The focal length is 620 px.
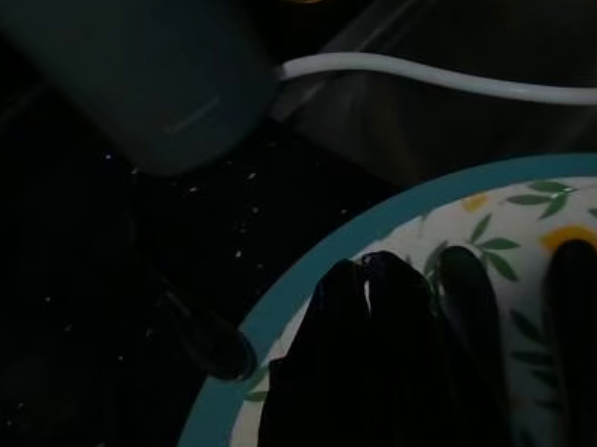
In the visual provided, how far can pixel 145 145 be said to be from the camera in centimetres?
31.7

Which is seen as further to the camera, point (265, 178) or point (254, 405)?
point (265, 178)

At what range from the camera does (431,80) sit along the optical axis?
360 millimetres

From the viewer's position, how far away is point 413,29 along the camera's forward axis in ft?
1.232

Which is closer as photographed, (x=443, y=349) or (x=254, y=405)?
(x=443, y=349)

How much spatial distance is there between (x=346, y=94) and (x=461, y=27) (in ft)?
0.312

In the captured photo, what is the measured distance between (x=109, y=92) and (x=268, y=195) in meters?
0.089

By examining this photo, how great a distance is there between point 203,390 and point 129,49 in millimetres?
164

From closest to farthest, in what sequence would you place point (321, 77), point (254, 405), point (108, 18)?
1. point (254, 405)
2. point (108, 18)
3. point (321, 77)

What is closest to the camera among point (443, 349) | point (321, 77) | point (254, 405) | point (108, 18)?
point (443, 349)

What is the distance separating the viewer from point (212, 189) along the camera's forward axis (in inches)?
12.44

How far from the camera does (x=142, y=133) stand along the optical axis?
0.310 meters

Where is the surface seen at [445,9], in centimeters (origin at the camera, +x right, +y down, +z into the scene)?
(9.3, -13.5, 38.0)

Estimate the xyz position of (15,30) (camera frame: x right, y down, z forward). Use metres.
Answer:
(-0.122, -0.083, 0.266)

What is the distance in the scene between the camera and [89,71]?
0.280 meters

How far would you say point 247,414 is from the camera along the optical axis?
0.177 m

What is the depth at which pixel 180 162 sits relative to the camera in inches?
12.78

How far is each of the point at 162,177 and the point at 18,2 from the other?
0.117 meters

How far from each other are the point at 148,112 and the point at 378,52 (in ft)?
0.488

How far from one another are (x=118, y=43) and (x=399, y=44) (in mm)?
178

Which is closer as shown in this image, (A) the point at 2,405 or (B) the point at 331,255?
(B) the point at 331,255

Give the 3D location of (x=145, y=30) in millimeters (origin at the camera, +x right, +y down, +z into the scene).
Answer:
(-68, -86, 273)

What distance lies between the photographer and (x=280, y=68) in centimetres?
35.0
